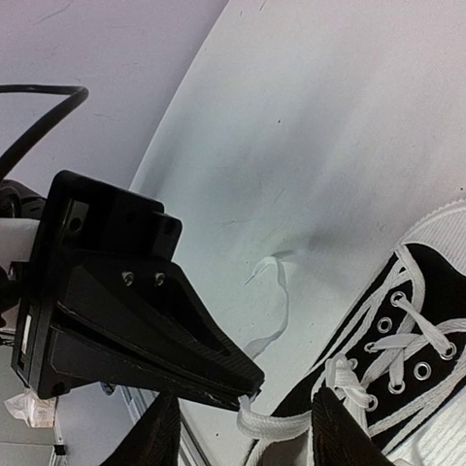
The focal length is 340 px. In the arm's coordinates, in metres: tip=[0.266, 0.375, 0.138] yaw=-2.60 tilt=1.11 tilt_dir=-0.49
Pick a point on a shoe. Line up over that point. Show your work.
Shoe: at (449, 305)
Spot straight below the gripper: (358, 386)
Gap right in the image ≈ 0.041 m
Gap up in the image ≈ 0.033 m
Image right, in the arm's axes = (cos(yaw), sin(yaw)) = (cos(-2.60), sin(-2.60)) = (-0.857, -0.516)
Image up, in the arm's axes = (-sin(yaw), cos(yaw)) = (0.516, -0.857)
Move = gap right × image right + gap up × image up = 0.041 × (-0.857, -0.516) + 0.033 × (0.516, -0.857) = (-0.018, -0.049) m
Target = tip + move = (0.266, 0.375) + (-0.018, -0.049) = (0.248, 0.326) m
Distance to move = √((-0.018)² + (-0.049)²) = 0.052 m
Lined up before the move (within 0.02 m)? 0.052 ≥ 0.02, so no
